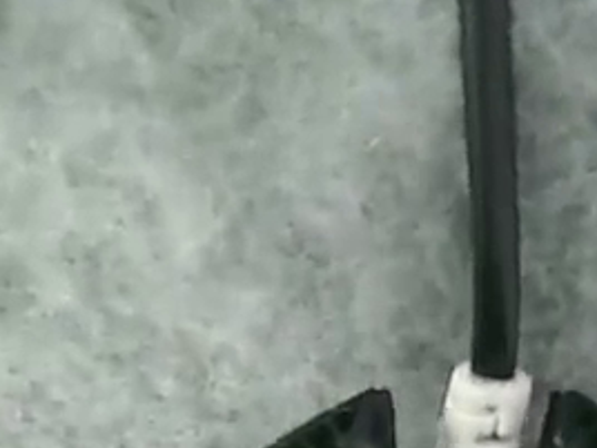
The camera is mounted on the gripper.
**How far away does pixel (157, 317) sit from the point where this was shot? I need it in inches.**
5.1 inches

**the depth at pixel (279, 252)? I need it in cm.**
12.3 centimeters

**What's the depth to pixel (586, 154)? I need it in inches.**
4.4 inches

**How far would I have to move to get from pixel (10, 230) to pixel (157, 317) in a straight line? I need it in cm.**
2.0 centimeters

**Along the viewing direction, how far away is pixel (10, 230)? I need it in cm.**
12.8 centimeters

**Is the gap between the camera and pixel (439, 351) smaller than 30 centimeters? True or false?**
true

